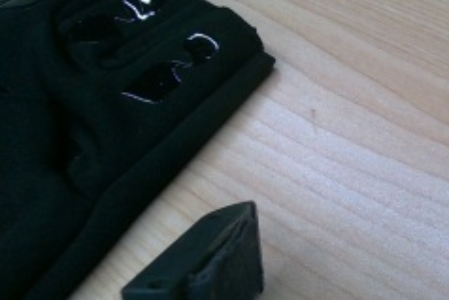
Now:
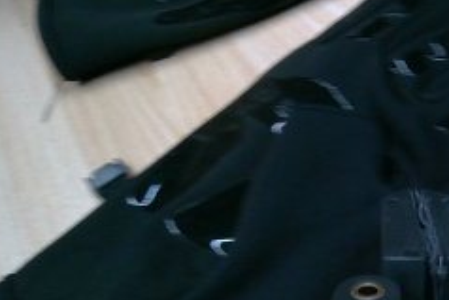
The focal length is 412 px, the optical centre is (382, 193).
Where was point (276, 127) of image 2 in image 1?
out of view
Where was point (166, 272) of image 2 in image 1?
out of view
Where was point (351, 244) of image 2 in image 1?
[19, 253]
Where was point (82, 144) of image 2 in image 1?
out of view
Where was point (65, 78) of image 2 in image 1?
out of view
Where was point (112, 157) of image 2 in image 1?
out of view
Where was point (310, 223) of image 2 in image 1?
out of view
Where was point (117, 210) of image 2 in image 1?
out of view
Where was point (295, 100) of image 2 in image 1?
out of view
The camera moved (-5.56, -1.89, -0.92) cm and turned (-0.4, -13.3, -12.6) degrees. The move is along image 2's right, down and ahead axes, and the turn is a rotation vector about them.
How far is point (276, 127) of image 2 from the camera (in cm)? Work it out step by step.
Same point in image 1: out of view, so can't triangulate
Depth by eye ≈ 14.2 cm
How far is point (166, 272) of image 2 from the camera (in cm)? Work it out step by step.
Same point in image 1: out of view, so can't triangulate
Depth by eye ≈ 12.0 cm
